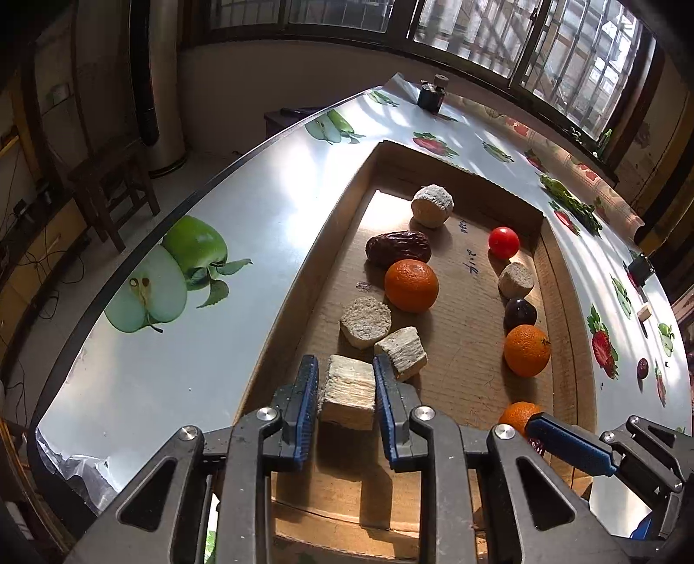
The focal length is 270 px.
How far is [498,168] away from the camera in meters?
0.368

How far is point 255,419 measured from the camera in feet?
0.244

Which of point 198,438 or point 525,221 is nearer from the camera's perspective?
point 198,438

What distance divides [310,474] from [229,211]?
0.572 feet

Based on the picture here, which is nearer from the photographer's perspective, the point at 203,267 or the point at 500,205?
the point at 203,267

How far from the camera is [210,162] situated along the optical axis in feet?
4.834

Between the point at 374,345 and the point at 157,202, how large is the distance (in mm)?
1535

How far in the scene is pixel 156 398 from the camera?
0.107 metres

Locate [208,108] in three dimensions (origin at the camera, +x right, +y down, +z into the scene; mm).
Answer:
(-885, -1186, 1245)

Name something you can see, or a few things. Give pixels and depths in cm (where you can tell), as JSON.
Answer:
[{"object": "small dark bottle", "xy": [430, 96], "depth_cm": 46.5}, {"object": "pale round chunk", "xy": [433, 205], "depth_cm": 19.8}, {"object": "wooden stool", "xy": [113, 182]}, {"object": "dark plum", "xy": [519, 313], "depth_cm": 16.1}, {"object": "table", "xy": [243, 269], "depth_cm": 16.3}, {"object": "orange", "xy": [527, 350], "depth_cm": 13.6}]

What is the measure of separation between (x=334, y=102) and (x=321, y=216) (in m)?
1.278

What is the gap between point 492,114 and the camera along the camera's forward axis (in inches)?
19.61

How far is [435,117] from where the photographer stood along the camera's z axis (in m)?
0.469

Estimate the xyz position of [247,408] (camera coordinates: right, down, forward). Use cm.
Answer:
(-3.8, 4.5, 9.1)

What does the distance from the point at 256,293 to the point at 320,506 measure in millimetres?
126

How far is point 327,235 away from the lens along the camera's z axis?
0.157 metres

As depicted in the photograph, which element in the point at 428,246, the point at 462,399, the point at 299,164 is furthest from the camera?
the point at 299,164

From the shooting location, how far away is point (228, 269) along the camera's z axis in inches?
6.25
